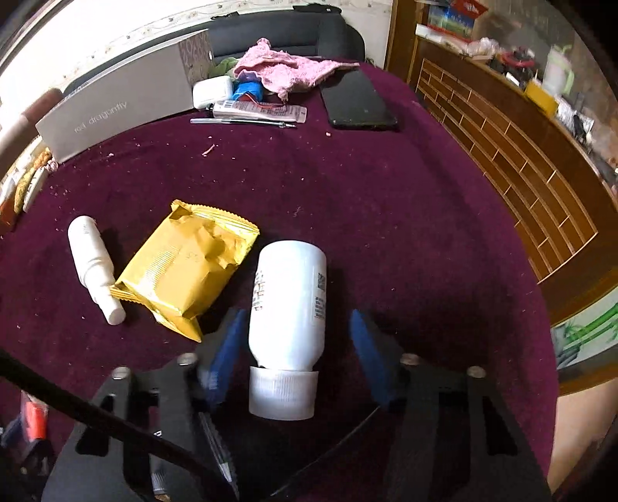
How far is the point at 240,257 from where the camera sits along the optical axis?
132 millimetres

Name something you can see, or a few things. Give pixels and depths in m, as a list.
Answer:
- white bottle [288, 304]: 0.096 m

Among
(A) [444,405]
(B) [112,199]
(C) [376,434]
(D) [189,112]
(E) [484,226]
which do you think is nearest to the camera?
(A) [444,405]

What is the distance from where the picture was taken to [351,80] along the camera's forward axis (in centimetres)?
25.4

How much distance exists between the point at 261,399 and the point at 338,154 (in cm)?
18.8

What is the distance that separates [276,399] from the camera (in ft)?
0.266

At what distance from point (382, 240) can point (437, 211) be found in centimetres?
6.0

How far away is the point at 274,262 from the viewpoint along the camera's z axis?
105 millimetres

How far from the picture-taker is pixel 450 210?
0.528ft

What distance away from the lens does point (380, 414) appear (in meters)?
0.096

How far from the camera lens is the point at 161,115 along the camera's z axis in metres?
0.234

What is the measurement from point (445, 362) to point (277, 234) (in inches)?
5.15

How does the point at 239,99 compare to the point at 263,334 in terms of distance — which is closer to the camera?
the point at 263,334

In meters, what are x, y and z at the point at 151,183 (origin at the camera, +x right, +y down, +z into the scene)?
(-0.132, -0.064, 0.181)

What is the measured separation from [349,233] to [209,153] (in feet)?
0.481

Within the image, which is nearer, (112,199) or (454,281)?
(454,281)

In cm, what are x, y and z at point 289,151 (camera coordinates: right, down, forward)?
(-0.6, -8.9, 19.4)

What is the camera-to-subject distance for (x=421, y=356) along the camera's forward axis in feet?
0.364
